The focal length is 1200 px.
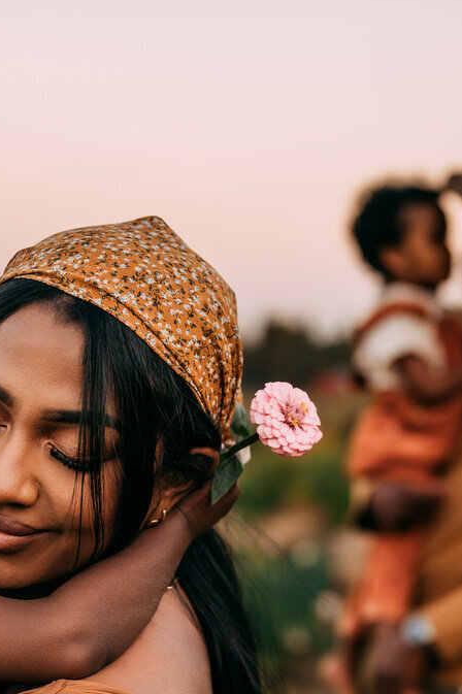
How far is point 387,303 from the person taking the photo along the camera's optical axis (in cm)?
386

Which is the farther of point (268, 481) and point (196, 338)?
point (268, 481)

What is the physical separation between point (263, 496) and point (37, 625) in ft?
29.2

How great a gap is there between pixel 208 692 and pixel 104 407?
1.30ft

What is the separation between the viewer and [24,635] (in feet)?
4.79

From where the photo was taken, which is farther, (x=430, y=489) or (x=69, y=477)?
(x=430, y=489)

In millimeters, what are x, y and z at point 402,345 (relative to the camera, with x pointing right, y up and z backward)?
(524, -3, -3747)

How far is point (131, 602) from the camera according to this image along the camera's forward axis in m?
1.51

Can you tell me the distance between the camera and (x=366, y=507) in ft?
11.7

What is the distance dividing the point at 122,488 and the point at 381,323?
7.83 feet

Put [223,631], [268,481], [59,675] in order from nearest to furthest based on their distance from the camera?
1. [59,675]
2. [223,631]
3. [268,481]

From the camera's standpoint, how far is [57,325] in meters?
1.55

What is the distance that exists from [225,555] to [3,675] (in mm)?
505

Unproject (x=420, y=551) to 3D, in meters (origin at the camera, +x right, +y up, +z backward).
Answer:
(0.56, -0.60, -3.53)

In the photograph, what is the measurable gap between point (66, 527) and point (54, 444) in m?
0.11

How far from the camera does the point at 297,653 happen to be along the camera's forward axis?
7.47 meters

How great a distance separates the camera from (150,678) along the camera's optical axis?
1.46 metres

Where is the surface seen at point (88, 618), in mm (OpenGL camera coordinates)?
(-178, -337, -1461)

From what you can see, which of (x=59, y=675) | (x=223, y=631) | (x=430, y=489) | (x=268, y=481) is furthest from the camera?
(x=268, y=481)

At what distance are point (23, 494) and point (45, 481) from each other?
4 cm

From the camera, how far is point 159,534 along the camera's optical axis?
5.27ft

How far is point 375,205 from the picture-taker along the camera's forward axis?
3.98 m
